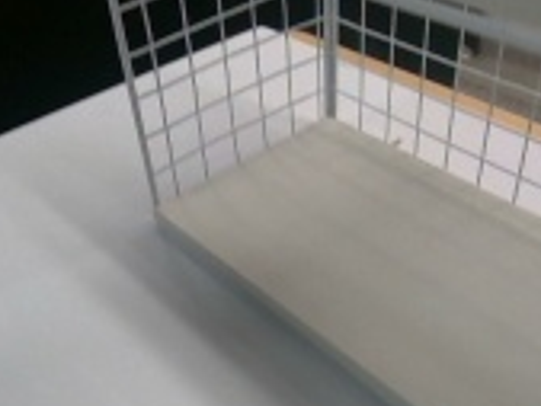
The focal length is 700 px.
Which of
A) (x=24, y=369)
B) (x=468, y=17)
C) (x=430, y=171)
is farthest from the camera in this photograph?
(x=430, y=171)

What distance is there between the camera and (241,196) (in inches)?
17.26

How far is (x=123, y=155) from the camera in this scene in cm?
51.6

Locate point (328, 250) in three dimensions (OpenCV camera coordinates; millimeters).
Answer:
(32, 28, 391)

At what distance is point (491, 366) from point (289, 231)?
0.459 ft

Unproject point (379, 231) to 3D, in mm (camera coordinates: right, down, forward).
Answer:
(62, 17, 401)

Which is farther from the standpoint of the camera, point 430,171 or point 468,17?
point 430,171

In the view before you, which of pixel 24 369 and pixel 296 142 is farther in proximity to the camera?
pixel 296 142

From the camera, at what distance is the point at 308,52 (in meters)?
0.622

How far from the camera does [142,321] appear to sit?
0.378 meters

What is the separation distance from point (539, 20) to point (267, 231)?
9.65 inches

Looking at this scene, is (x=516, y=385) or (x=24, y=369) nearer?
(x=516, y=385)

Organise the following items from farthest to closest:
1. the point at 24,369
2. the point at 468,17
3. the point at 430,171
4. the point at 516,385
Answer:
the point at 430,171, the point at 24,369, the point at 516,385, the point at 468,17

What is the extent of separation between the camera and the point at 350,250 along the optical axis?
390mm

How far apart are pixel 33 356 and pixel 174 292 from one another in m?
0.085

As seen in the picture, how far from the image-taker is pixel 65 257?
0.427 m

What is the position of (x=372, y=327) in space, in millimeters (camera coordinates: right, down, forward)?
(50, 62, 342)

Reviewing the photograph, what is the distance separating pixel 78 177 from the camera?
1.634 ft

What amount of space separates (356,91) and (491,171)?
0.142 metres

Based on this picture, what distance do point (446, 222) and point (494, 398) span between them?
125mm

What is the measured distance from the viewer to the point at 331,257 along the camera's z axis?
386mm

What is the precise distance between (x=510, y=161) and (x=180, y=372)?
26.2cm

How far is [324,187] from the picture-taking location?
43.9 cm
